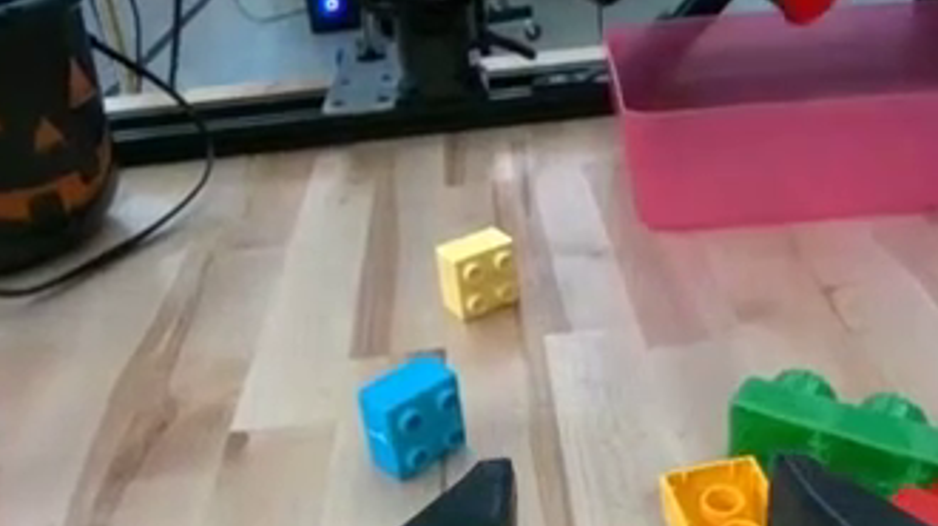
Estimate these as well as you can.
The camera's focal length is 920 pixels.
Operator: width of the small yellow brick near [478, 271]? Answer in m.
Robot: 0.035 metres
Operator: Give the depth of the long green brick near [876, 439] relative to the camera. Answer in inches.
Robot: 11.3 inches
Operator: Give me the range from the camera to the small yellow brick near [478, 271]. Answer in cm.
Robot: 42.1 centimetres
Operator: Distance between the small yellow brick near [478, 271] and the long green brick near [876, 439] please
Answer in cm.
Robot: 20.1 centimetres
